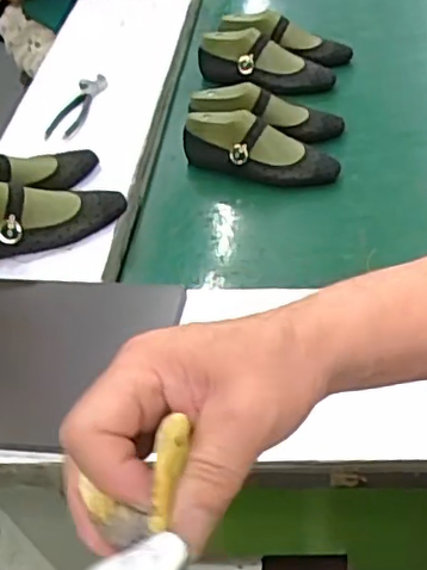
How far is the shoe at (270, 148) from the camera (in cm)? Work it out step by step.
Edge pixels: (183, 129), (340, 168)
Actual size across the view: about 25.9 cm
Size in the image = sqrt((340 - 183)^2 + (168 - 129)^2) = 162 px
Focal length: about 680 px
Distance = focal length * actual size / size in the image = 680 * 25.9 / 162 = 108.7 cm
